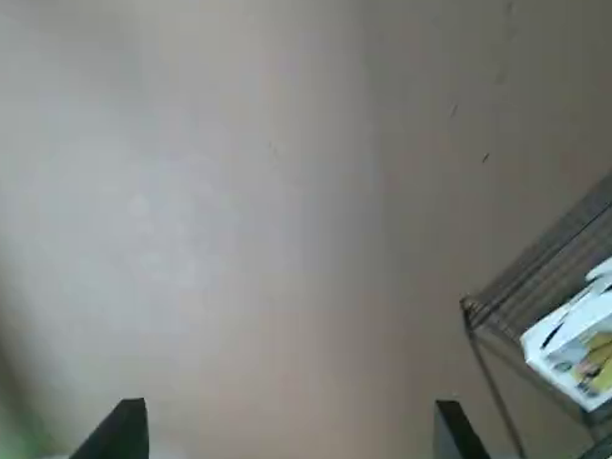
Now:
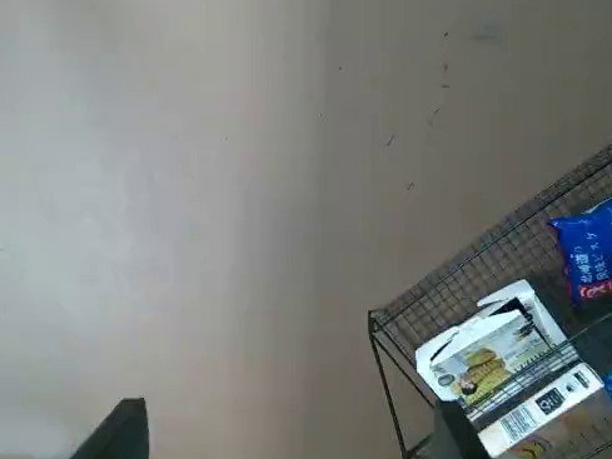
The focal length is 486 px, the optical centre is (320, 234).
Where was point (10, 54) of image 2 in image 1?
[36, 103]
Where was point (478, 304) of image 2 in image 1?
[589, 276]
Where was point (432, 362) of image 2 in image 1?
[543, 350]
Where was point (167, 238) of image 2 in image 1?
[233, 258]
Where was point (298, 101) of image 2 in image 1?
[341, 88]
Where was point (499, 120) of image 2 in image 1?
[588, 58]
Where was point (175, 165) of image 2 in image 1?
[225, 183]
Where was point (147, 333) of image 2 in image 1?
[235, 353]
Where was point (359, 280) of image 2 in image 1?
[446, 269]
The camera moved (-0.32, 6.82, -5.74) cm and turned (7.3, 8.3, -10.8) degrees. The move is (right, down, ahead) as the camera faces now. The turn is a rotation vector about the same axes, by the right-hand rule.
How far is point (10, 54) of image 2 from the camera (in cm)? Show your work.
In image 1: (36, 103)
Lens distortion: small
Without the rotation = (36, 103) rotated by (-7.3, -8.3, 10.8) degrees = (-28, 98)
Disparity in y = 98 - 54 = 44 px
Pixels from centre = 98 - 234 = -136 px
Depth = (focal length × move down - pixels from centre × move ahead) / disparity = (486 × 6.82 - (-136) × (-5.74)) / 44 = (3314.52 - 780.64) / 44 = 2533.88 / 44 = 57.6 cm
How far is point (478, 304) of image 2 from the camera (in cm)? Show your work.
In image 1: (589, 276)
Lens distortion: small
Without the rotation = (589, 276) rotated by (-7.3, -8.3, 10.8) degrees = (491, 376)
Disparity in y = 376 - 304 = 72 px
Pixels from centre = 376 - 234 = 142 px
Depth = (focal length × move down - pixels from centre × move ahead) / disparity = (486 × 6.82 - 142 × (-5.74)) / 72 = (3314.52 - (-815.08)) / 72 = 4129.6 / 72 = 57.4 cm
